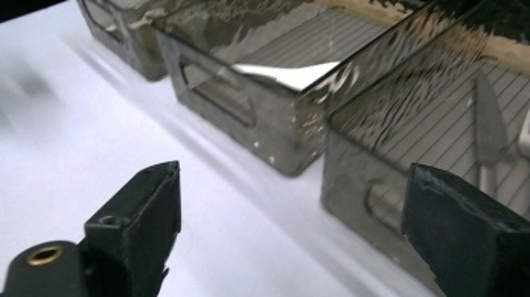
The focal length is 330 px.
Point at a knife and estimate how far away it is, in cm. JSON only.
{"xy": [491, 125], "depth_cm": 26.2}
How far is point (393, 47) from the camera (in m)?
0.24
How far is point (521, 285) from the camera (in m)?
0.07
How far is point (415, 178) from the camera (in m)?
0.09
